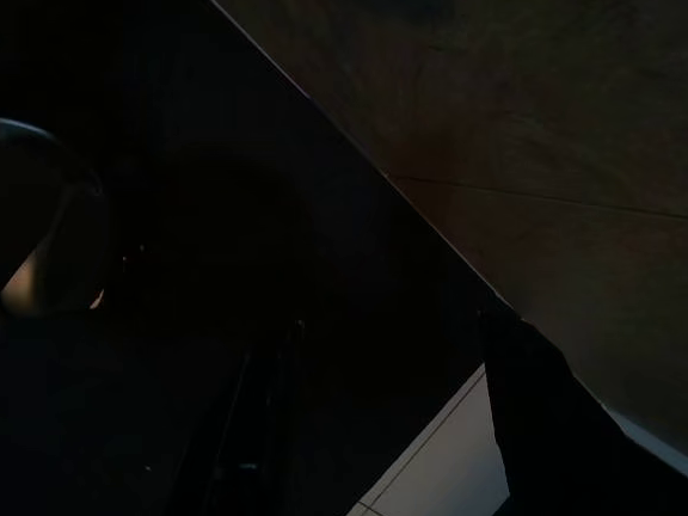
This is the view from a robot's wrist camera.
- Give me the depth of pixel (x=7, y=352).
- 593 mm
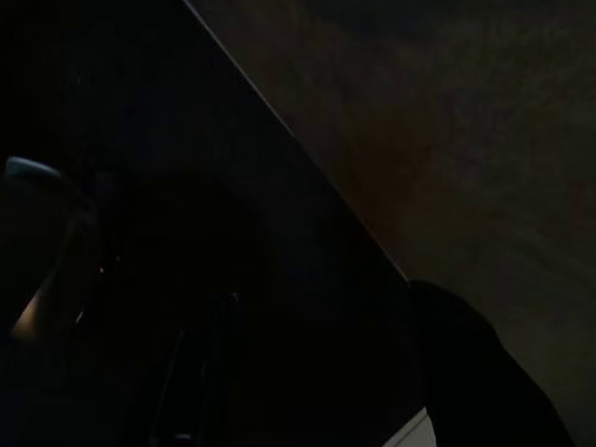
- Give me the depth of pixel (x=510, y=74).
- 220 mm
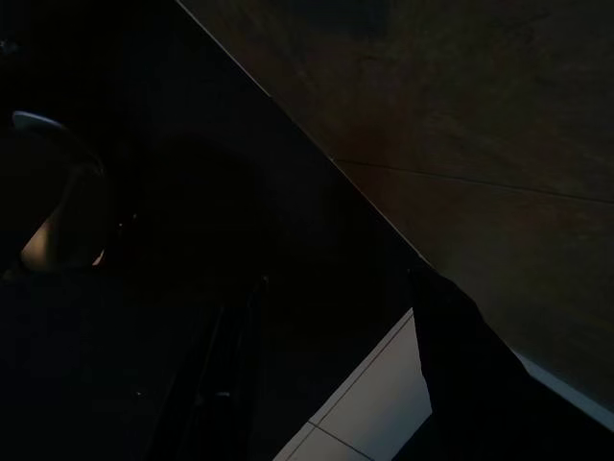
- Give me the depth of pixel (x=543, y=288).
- 375 mm
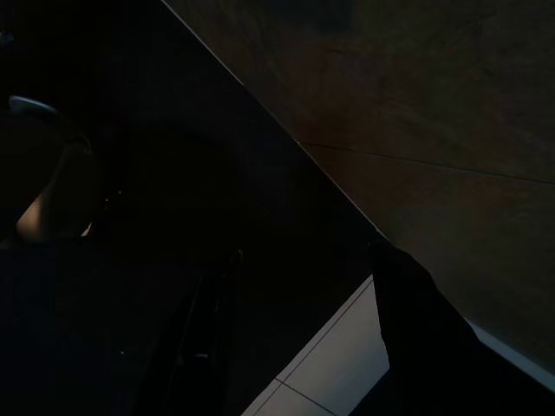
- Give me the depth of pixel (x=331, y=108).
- 344 mm
